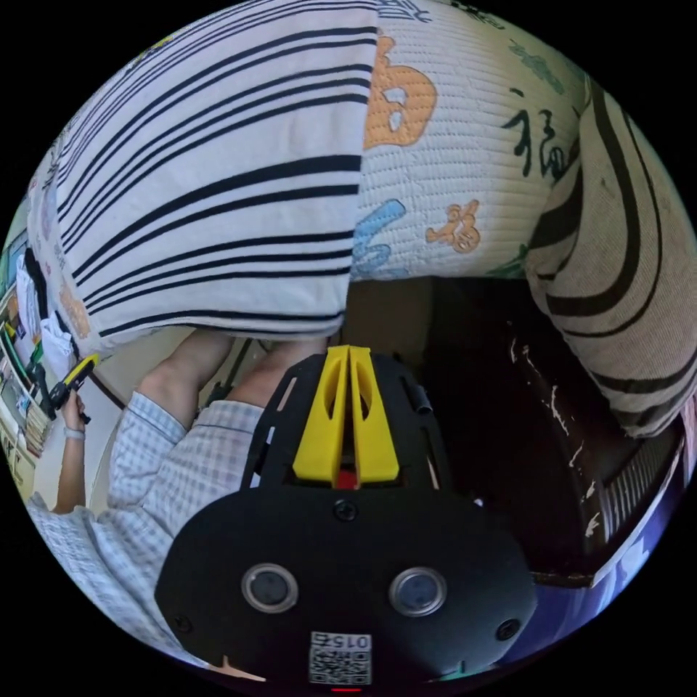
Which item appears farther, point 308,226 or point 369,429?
point 308,226

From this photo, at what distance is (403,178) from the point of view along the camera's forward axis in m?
0.124

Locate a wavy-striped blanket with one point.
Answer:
(624, 290)

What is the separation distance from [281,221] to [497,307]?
1.096 ft

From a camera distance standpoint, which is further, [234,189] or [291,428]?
[234,189]

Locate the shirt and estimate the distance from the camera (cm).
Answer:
[210, 196], 11.9 cm

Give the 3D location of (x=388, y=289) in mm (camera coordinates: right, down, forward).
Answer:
(139, -233, 699)

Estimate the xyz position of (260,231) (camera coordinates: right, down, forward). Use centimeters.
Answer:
(-7.7, -10.6, 15.0)

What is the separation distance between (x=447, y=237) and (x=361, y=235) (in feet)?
0.265

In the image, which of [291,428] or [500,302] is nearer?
[291,428]

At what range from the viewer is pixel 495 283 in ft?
0.933

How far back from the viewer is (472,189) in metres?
0.122

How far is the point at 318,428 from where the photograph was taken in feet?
0.240

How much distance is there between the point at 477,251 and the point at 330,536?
0.243 metres

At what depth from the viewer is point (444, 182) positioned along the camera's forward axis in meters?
0.122

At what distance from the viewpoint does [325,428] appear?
73 millimetres

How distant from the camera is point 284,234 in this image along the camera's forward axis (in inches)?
6.03

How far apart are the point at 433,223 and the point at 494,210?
66 mm

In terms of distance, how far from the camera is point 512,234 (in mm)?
149
